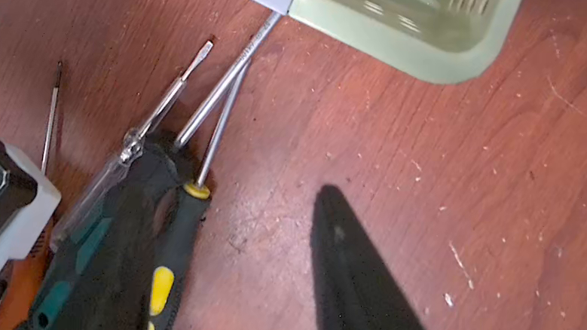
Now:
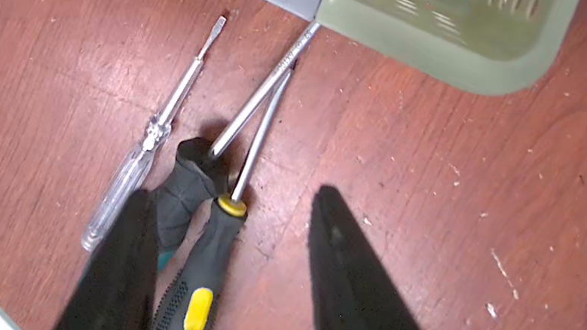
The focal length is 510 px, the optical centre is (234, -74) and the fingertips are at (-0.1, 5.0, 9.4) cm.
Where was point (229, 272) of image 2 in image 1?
[194, 256]
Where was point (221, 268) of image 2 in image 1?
[187, 251]
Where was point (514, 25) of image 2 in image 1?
[468, 25]
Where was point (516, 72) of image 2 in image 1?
[467, 63]
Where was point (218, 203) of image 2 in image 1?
[183, 188]
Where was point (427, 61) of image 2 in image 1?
[388, 53]
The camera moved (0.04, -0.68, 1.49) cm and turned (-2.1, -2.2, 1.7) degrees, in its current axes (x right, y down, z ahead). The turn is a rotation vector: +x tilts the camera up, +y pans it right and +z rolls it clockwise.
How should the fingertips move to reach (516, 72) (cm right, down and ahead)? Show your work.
Match in image 1: (467, 63)
Lens distortion: small
Corrected for the turn = (467, 63) rotated by (2.1, 2.2, -1.7) degrees = (493, 38)
Shift in y = 38 − 72 = -34 px
Pixels from centre = 38 − (-74) = 112 px
Depth = (focal length × move down − pixels from centre × move ahead) / shift = (510 × (-0.68) − 112 × 1.49) / (-34) = (-346.8 − 166.88) / (-34) = -513.68 / (-34) = 15.1 cm
Right of the camera ≈ 8.4 cm
Down from the camera ≈ 4.1 cm
From the fingertips = (right, down, depth) − fingertips = (8.4, 4.1, 15.1) − (-0.1, 5.0, 9.4) = (8.5, -0.9, 5.7) cm
Would the fingertips close on that exact spot? no
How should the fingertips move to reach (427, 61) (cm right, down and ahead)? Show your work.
Match in image 1: (388, 53)
Lens distortion: small
Corrected for the turn = (388, 53) rotated by (2.1, 2.2, -1.7) degrees = (412, 30)
Shift in y = 30 − 61 = -31 px
Pixels from centre = 30 − (-74) = 104 px
Depth = (focal length × move down − pixels from centre × move ahead) / shift = (510 × (-0.68) − 104 × 1.49) / (-31) = (-346.8 − 154.96) / (-31) = -501.76 / (-31) = 16.2 cm
Right of the camera ≈ 6.2 cm
Down from the camera ≈ 4.0 cm
From the fingertips = (right, down, depth) − fingertips = (6.2, 4.0, 16.2) − (-0.1, 5.0, 9.4) = (6.3, -1.0, 6.8) cm
Would the fingertips close on that exact spot? no
